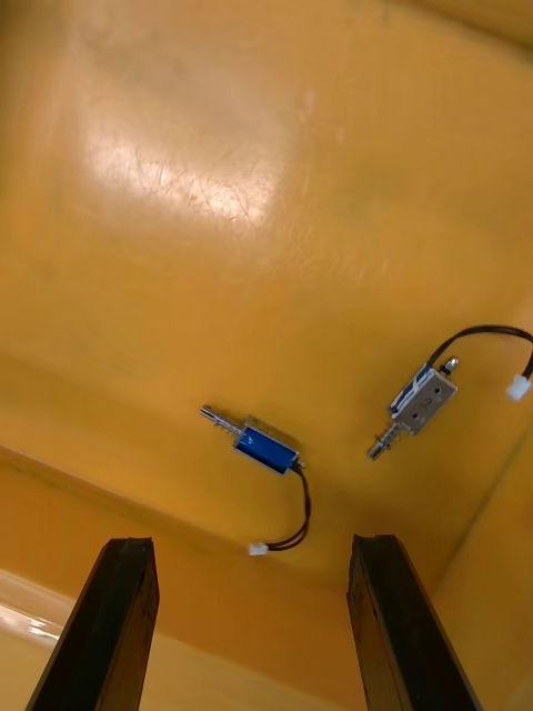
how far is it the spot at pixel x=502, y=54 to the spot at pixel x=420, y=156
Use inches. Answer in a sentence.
The actual distance between the spot at pixel x=502, y=54 and the spot at pixel x=420, y=156 is close to 2.0 in.

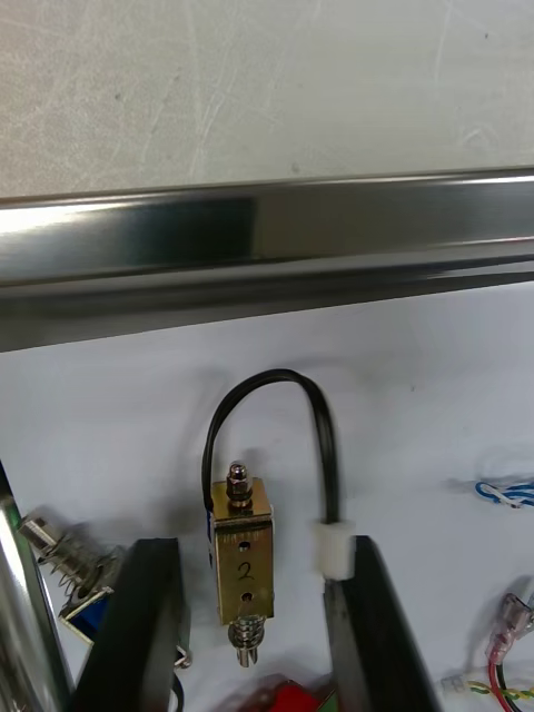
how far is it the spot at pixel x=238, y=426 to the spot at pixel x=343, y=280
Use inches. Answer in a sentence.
The actual distance between the spot at pixel x=238, y=426 and the spot at pixel x=343, y=280 is close to 1.7 in.

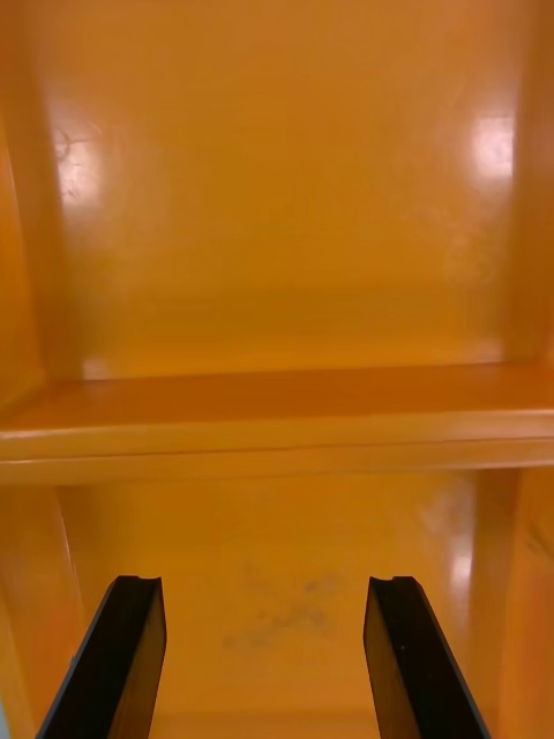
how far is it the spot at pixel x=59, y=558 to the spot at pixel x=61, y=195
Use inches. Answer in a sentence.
The actual distance between the spot at pixel x=59, y=558 and the spot at pixel x=61, y=195 is close to 8.9 in.

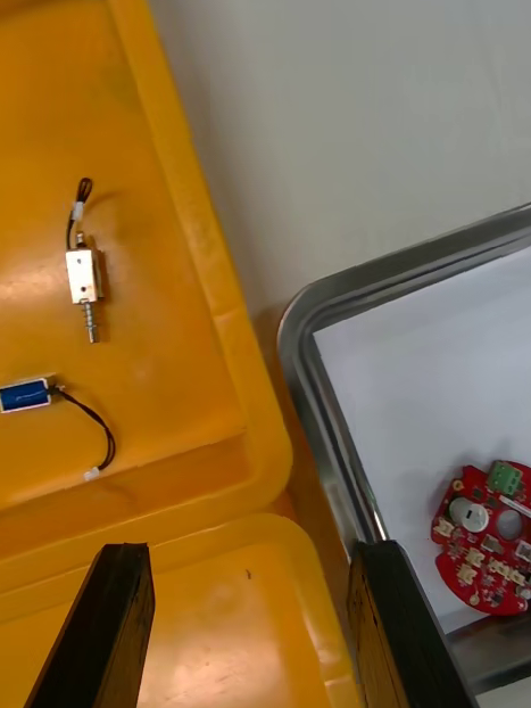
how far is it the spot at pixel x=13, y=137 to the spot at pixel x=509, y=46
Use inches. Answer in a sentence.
The actual distance between the spot at pixel x=13, y=137 and the spot at pixel x=509, y=46 is close to 11.5 in.

